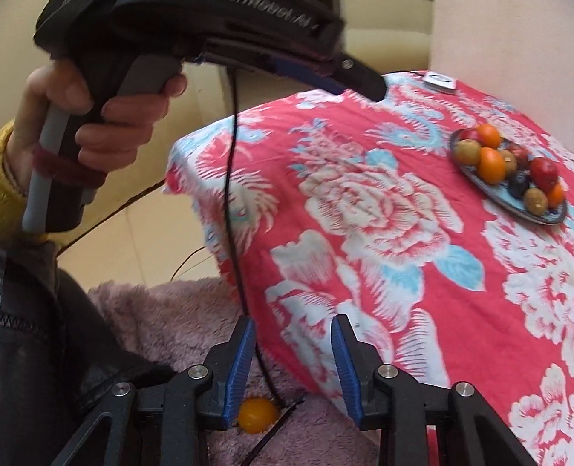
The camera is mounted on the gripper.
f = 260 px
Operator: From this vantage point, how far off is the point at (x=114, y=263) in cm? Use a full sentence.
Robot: The distance between the lens and the point at (x=114, y=263) is 88.9 centimetres.
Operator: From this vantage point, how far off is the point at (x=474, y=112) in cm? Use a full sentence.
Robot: The distance between the lens and the point at (x=474, y=112) is 30.5 centimetres.
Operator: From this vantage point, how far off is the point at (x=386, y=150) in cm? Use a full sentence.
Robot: The distance between the lens and the point at (x=386, y=150) is 22.8 centimetres.
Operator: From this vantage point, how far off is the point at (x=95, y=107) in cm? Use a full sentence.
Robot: The distance between the lens and the point at (x=95, y=107) is 8.9 centimetres.
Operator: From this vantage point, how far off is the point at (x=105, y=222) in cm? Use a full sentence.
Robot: The distance between the lens and the point at (x=105, y=222) is 106.3 centimetres.
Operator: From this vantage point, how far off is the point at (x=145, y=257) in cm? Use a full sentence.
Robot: The distance between the lens and the point at (x=145, y=257) is 89.1 centimetres.
